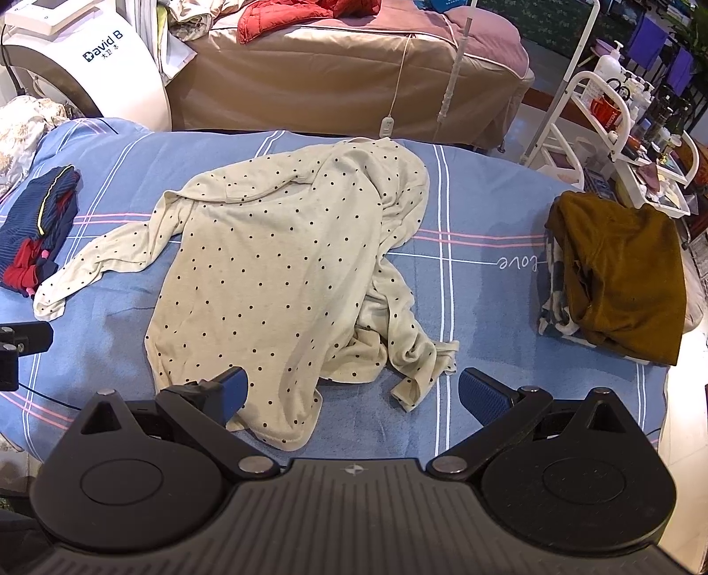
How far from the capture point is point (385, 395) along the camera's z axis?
369mm

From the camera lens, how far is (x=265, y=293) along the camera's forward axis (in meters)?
0.419

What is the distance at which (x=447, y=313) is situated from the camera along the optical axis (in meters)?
0.420

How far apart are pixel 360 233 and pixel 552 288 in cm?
26.3

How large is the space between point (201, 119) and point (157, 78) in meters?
0.311

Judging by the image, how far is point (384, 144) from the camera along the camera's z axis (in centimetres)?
52.2

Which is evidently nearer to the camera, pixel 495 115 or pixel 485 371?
pixel 485 371

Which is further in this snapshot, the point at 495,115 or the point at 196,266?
the point at 495,115

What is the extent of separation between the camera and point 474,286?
43.8cm

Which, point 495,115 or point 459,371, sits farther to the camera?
point 495,115

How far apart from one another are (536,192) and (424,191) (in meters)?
0.210

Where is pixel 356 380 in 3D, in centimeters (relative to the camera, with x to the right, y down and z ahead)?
(-0.4, 9.8, 36.2)

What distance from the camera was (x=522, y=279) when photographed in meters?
0.440

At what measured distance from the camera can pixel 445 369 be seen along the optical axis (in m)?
0.376

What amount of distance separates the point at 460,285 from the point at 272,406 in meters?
0.287

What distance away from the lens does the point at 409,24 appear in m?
0.869

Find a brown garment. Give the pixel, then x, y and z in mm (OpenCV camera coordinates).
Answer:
(619, 274), at (291, -21, 284)

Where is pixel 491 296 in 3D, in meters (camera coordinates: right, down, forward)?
(0.184, 0.004, 0.433)
